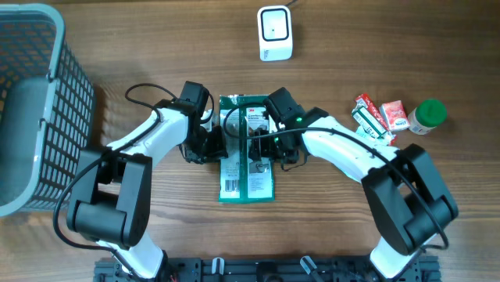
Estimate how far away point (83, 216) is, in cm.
46.9
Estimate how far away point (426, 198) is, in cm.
47.9
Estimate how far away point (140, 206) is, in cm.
47.4
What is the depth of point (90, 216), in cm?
46.9
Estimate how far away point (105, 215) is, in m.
0.468
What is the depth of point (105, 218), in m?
0.467
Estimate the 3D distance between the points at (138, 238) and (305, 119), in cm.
34.7
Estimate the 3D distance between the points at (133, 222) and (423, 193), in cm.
39.0
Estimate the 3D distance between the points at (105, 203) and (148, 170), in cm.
7.2
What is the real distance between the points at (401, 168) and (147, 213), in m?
0.362
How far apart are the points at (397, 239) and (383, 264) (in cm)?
19.5
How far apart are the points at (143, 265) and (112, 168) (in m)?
0.213
